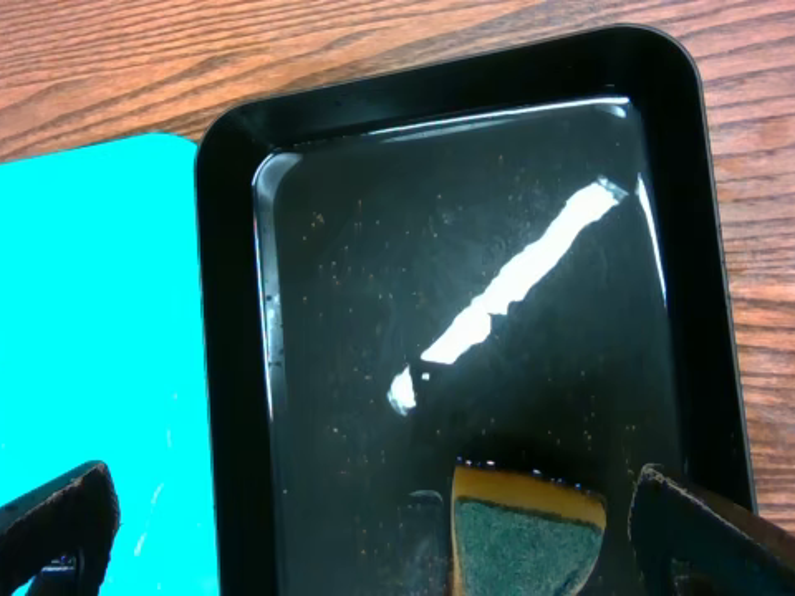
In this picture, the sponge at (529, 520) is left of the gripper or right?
Right.

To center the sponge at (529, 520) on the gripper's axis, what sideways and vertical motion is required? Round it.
6 cm right / 8 cm down.

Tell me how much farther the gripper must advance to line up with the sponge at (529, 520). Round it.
7 cm.

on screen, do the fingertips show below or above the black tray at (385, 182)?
Below.

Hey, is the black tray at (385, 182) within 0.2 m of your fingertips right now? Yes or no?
Yes.

